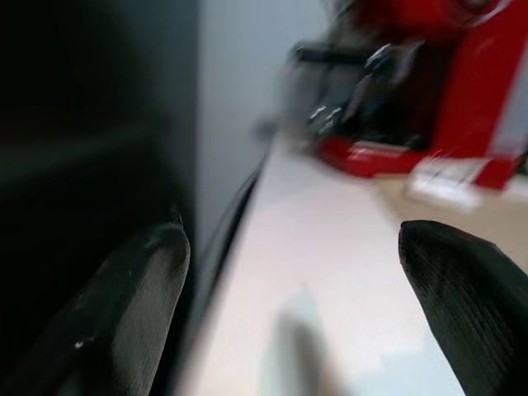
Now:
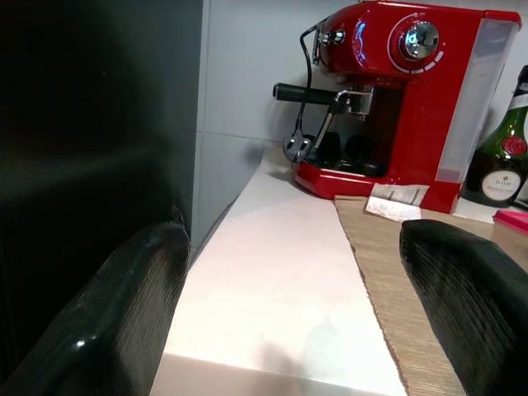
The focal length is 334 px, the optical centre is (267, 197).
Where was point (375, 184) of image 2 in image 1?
[421, 159]
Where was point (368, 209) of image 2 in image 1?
[413, 190]
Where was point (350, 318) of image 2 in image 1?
hidden
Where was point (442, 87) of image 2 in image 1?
[504, 40]
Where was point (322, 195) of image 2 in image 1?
[357, 175]
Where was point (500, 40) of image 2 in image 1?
out of view
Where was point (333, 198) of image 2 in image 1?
[371, 177]
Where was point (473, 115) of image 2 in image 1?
out of view
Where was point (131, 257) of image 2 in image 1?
on the gripper
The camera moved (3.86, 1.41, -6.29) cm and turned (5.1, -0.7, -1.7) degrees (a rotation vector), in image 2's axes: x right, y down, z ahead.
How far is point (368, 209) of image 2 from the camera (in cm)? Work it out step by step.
Match in image 1: (413, 190)
Lens distortion: small
Without the rotation = (413, 190) rotated by (-5.1, 0.7, 1.7) degrees = (418, 224)
Shift in x = 418 − 368 = 50 px
Pixels from centre = 418 − 267 = 151 px
Depth = (focal length × move right − pixels from centre × move ahead) ÷ shift = (334 × 3.86 − 151 × (-6.29)) ÷ 50 = (1289.24 − (-949.79)) ÷ 50 = 2239.03 ÷ 50 = 44.8 cm
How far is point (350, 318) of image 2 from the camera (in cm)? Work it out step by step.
Match in image 1: hidden, so can't triangulate
Estimated depth ≈ 22.7 cm
